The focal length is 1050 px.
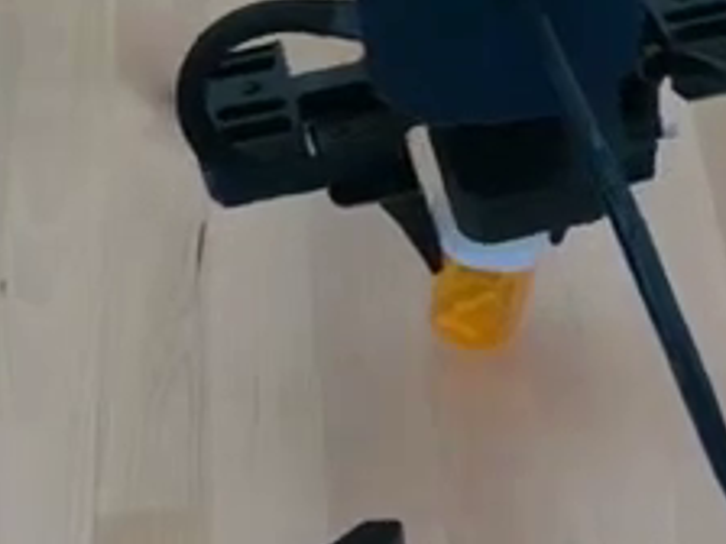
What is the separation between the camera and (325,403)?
452mm

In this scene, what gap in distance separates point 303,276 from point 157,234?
0.073 m

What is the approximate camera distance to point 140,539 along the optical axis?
0.432m

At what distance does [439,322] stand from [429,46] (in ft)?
0.758

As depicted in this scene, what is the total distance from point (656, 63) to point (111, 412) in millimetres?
273

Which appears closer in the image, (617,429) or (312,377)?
(617,429)

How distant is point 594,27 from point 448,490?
24.8 cm

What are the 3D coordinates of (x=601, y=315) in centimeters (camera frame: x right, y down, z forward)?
(10.7, 1.9, 45.8)

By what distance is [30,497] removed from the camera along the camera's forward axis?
0.447 metres

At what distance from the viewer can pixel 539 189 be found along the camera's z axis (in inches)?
10.97

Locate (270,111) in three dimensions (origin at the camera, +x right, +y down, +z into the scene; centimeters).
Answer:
(-2.6, -4.7, 32.9)

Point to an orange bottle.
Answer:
(481, 299)

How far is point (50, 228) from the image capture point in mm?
516

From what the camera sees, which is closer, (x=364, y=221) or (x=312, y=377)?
(x=312, y=377)

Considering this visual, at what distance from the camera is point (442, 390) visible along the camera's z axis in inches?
17.67

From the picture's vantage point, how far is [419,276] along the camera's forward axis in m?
0.479

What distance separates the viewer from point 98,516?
0.439 meters

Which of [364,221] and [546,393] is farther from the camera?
[364,221]
